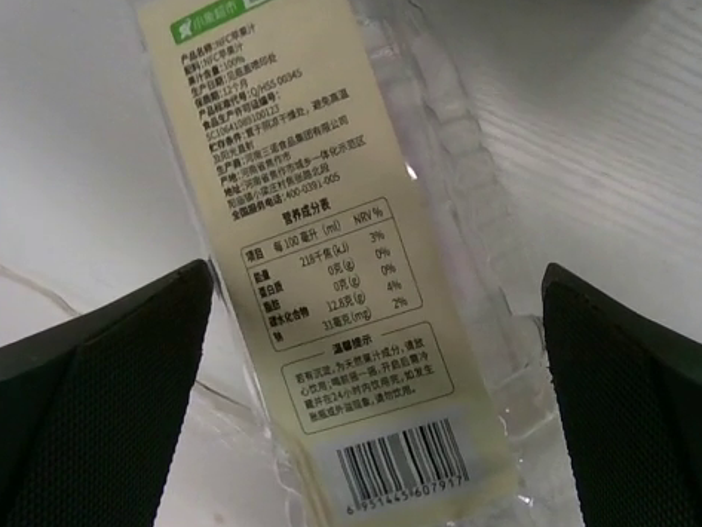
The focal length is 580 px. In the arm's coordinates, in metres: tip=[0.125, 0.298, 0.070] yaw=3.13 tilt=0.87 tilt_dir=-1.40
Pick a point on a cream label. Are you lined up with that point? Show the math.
Cream label: at (303, 201)
Going straight down, the gripper lands at: (375, 273)
Error right in the picture ≈ -0.011 m
Error up in the picture ≈ 0.019 m
Picture right, in the arm's axes = (cos(yaw), sin(yaw)) = (cos(3.13), sin(3.13)) = (-1.000, 0.012)
Picture up, in the arm's axes = (-sin(yaw), cos(yaw)) = (-0.012, -1.000)
Move = error right · picture right + error up · picture up = -0.011 · (-1.000, 0.012) + 0.019 · (-0.012, -1.000) = (0.011, -0.019) m
Goal = tip + move = (0.125, 0.298) + (0.011, -0.019) = (0.136, 0.279) m
Distance to move = √(0.011² + (-0.019)²) = 0.022 m
Lined up (within 0.02 m)? 0.022 ≥ 0.02, so no
